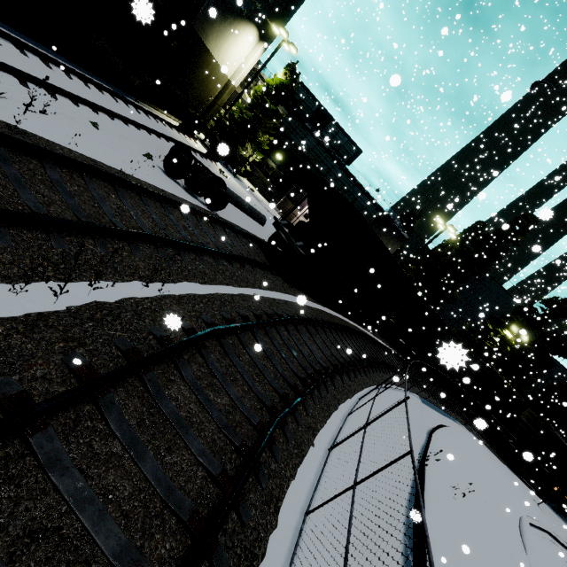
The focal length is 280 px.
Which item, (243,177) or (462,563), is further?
(243,177)

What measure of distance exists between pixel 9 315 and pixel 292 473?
15.7 feet

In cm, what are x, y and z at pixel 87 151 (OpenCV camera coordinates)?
(-527, -356, 762)

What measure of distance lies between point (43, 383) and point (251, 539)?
311cm

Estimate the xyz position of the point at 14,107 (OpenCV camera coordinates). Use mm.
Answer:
(-6117, -4001, 6449)

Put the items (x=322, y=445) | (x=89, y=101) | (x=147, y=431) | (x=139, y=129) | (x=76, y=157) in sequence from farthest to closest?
(x=139, y=129), (x=89, y=101), (x=76, y=157), (x=322, y=445), (x=147, y=431)

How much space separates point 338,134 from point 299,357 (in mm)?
28276

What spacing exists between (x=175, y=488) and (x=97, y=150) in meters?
8.87

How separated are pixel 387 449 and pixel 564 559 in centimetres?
2035

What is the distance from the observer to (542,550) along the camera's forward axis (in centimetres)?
1490

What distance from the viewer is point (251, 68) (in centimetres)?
2375

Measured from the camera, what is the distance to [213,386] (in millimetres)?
4895

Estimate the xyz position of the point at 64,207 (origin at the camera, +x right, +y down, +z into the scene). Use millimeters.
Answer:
(-4006, -1384, 5180)

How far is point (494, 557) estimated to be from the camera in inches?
344

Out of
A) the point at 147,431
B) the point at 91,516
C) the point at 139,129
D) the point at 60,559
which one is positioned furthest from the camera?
the point at 139,129

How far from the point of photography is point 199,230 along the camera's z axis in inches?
368

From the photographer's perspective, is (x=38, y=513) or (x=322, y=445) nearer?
(x=38, y=513)

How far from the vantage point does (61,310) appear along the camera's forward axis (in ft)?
12.6

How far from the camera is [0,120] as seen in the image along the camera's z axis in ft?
18.7

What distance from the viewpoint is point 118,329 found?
4234mm

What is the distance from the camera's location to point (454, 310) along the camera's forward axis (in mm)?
38906

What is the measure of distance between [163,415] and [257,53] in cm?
2765

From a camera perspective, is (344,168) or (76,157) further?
(344,168)
